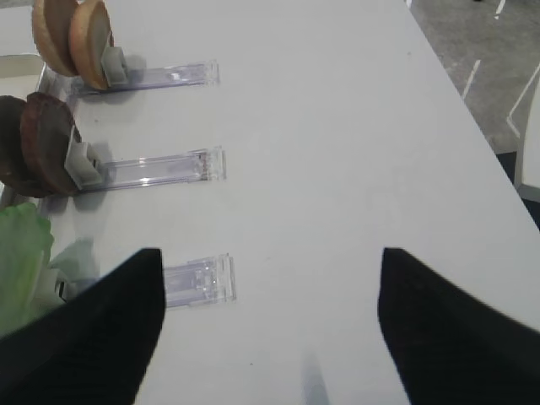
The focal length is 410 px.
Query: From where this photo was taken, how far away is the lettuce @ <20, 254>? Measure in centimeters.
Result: 28.9 centimeters.
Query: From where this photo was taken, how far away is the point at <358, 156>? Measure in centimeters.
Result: 42.3 centimeters.
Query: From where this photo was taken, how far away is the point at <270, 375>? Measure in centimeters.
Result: 30.0 centimeters.
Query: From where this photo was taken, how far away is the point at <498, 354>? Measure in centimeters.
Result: 6.6 centimeters.
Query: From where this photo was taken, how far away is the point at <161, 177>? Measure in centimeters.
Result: 41.4 centimeters.
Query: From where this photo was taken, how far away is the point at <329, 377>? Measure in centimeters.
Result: 29.8 centimeters.
